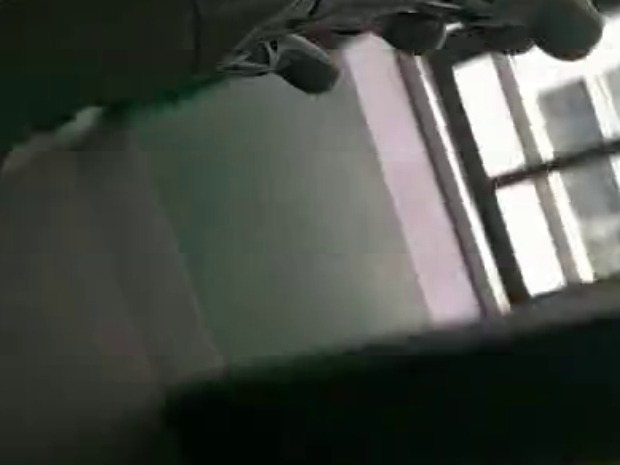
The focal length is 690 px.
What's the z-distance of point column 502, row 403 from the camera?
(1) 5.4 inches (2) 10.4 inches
(2) 10.4 inches
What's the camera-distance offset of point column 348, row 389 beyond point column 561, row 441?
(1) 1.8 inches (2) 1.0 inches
(1) 1.8 inches
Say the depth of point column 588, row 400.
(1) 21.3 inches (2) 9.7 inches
(2) 9.7 inches
